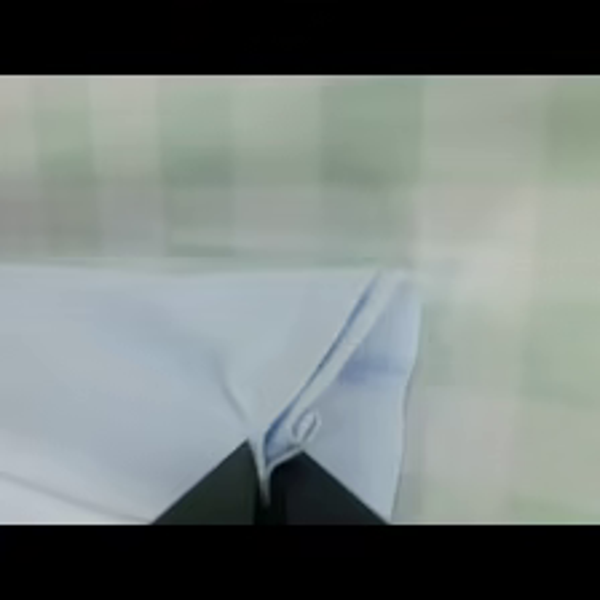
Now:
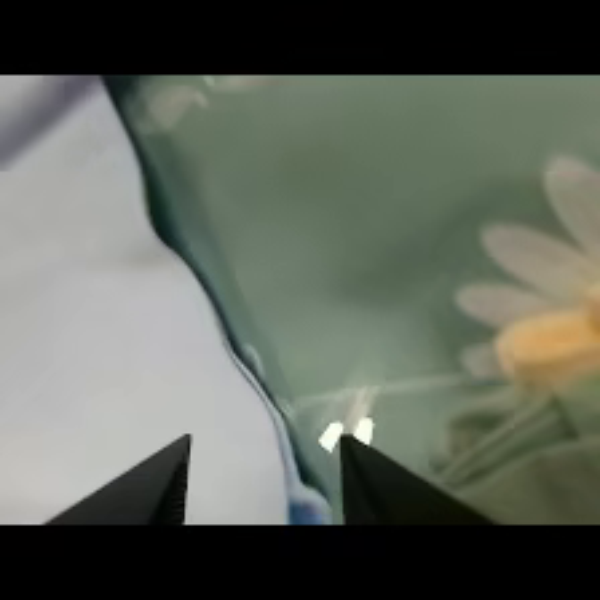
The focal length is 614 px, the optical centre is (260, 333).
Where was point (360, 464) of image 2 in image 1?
on the gripper
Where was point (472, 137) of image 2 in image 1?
out of view
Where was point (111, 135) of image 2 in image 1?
out of view
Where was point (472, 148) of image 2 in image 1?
out of view
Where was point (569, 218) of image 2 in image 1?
out of view
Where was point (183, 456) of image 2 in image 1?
on the gripper
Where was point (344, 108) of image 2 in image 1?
out of view
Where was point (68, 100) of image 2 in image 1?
out of view
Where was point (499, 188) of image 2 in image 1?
out of view
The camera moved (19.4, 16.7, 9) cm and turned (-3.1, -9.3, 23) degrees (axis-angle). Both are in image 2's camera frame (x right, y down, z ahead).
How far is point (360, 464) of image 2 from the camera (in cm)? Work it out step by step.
In image 1: it moves with the camera, so can't triangulate
Depth by eye: about 16.9 cm
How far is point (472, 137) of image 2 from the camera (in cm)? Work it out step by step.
In image 1: out of view, so can't triangulate
Depth by eye: about 14.6 cm
